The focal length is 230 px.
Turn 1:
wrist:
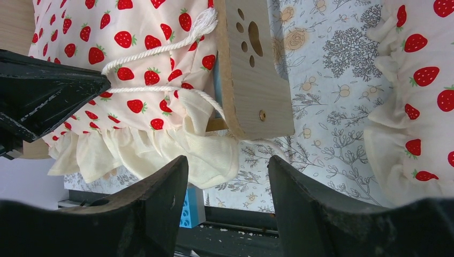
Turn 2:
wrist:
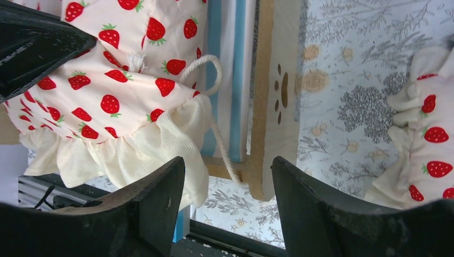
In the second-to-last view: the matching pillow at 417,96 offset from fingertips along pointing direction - 7.2 cm
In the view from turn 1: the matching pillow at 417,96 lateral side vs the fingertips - Right
